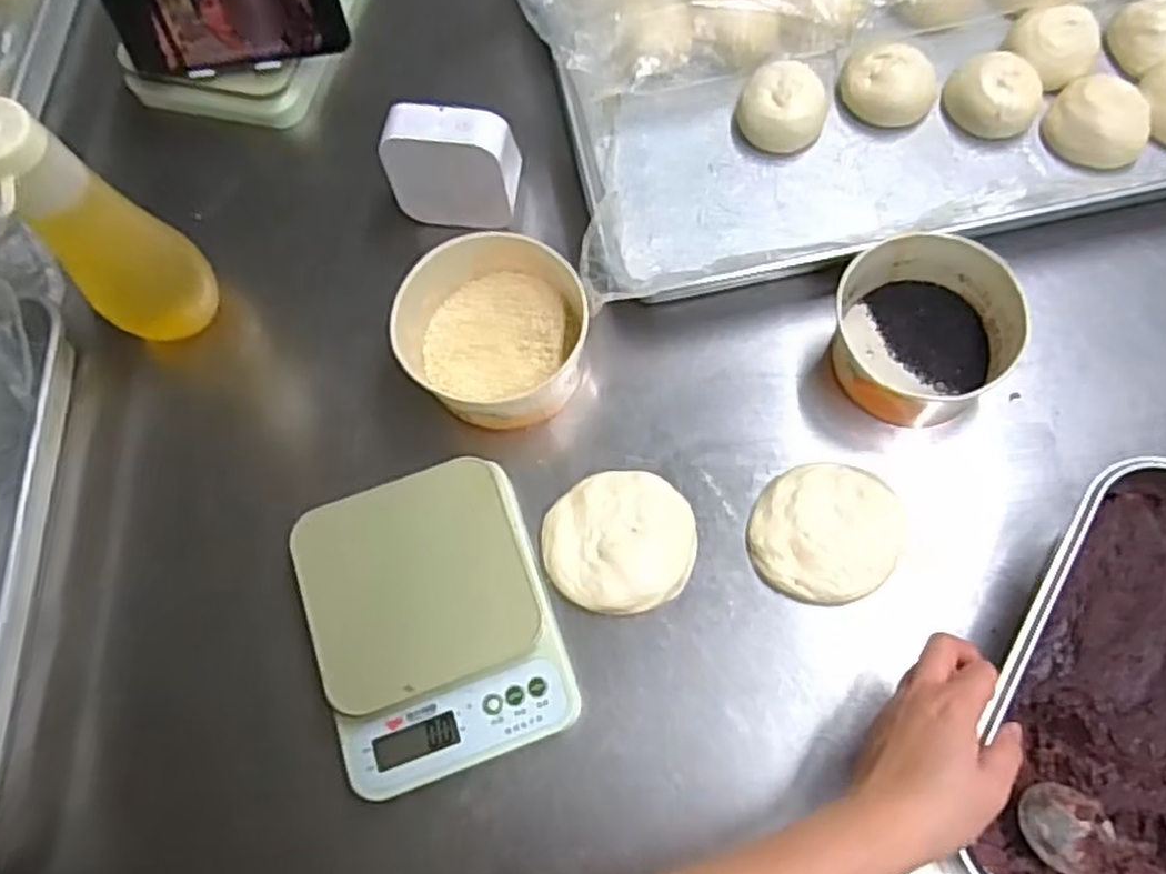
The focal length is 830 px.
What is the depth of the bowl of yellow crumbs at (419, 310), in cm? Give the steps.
Edge pixels: (388, 322), (589, 322)
Physical span ~ 14.5 cm
Span in pixels = 589 - 388 = 201 px
Depth = focal length * physical span / span in pixels = 830 * 14.5 / 201 = 59.9 cm
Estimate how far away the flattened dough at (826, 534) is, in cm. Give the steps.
Edge pixels: (745, 534), (909, 534)
Physical span ~ 11.4 cm
Span in pixels = 909 - 745 = 164 px
Depth = focal length * physical span / span in pixels = 830 * 11.4 / 164 = 57.7 cm
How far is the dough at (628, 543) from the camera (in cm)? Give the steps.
Edge pixels: (539, 543), (698, 544)
Physical span ~ 11.1 cm
Span in pixels = sqrt((698 - 539)**2 + (544 - 543)**2) = 159 px
Depth = focal length * physical span / span in pixels = 830 * 11.1 / 159 = 57.9 cm
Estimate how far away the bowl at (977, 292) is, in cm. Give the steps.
Edge pixels: (833, 330), (1030, 329)
Physical span ~ 14.4 cm
Span in pixels = sqrt((1030 - 833)**2 + (330 - 329)**2) = 197 px
Depth = focal length * physical span / span in pixels = 830 * 14.4 / 197 = 60.7 cm
